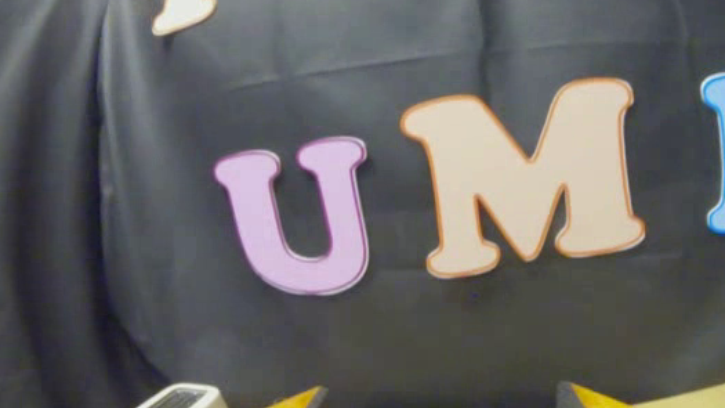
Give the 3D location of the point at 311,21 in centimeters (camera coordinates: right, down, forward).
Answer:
(-10.3, -36.7, 74.2)

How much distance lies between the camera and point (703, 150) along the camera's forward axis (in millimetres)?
566

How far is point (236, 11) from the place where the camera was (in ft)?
2.592

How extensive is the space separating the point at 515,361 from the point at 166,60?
95.1 centimetres

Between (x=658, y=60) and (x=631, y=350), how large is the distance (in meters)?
0.568

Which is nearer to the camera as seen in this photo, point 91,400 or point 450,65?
point 450,65

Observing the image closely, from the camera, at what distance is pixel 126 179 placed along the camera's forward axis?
882mm

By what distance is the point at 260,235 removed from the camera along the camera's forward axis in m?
0.802

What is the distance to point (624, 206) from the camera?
24.14 inches

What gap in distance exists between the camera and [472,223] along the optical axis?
68.2cm

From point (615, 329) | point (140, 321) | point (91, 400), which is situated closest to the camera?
point (615, 329)

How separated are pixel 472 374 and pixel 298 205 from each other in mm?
453

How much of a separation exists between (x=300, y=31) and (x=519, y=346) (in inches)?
28.87

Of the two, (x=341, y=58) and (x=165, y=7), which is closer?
(x=341, y=58)

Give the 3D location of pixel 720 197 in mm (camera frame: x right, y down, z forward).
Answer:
(572, -20, 567)

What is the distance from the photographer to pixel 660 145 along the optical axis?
58.8 centimetres

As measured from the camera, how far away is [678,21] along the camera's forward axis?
0.550m

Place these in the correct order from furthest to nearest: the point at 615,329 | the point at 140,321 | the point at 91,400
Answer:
1. the point at 140,321
2. the point at 91,400
3. the point at 615,329

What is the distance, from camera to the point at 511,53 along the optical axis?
640mm

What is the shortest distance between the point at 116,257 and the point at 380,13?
31.13 inches

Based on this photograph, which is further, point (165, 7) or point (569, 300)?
point (165, 7)

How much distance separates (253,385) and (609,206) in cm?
78.7

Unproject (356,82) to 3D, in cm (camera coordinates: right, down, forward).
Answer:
(-1.5, -22.7, 71.9)
